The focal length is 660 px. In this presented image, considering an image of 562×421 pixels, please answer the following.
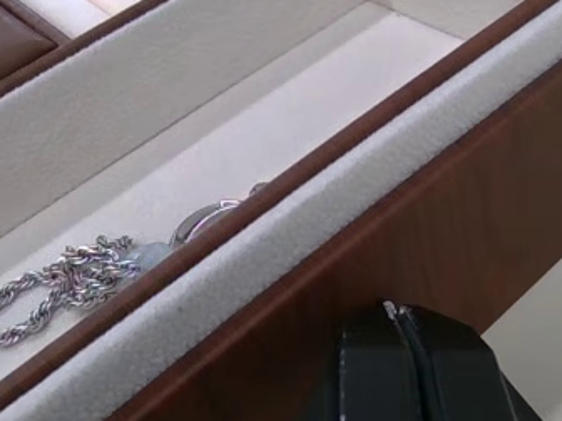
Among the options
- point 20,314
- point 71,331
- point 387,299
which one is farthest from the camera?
point 20,314

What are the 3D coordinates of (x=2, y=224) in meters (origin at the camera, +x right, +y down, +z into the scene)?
(-0.054, 0.003, 0.133)

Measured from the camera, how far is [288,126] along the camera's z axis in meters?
0.14

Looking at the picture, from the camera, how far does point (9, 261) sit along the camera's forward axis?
0.13 m

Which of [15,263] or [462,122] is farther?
[15,263]

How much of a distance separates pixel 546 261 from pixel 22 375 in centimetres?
9.8

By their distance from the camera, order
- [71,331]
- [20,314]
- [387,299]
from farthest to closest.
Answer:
[20,314] → [387,299] → [71,331]

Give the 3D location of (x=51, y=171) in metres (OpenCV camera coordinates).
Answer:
(-0.045, -0.007, 0.133)

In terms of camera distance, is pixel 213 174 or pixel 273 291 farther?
pixel 213 174

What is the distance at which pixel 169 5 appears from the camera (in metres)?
0.13

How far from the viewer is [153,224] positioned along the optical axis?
130 mm

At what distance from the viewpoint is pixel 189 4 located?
0.13 meters

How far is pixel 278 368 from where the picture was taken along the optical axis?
0.279 feet

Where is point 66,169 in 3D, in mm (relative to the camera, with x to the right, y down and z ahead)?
(-42, -8, 135)

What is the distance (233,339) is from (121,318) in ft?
0.04

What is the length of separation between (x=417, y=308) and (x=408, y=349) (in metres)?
0.01

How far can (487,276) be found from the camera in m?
0.11

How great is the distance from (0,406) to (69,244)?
63 mm

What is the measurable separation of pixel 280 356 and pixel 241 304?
1.0 cm

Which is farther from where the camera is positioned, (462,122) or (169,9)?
(169,9)

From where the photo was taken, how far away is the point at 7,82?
121mm

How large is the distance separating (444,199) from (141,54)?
2.75 inches

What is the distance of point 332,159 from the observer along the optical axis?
8.2 centimetres
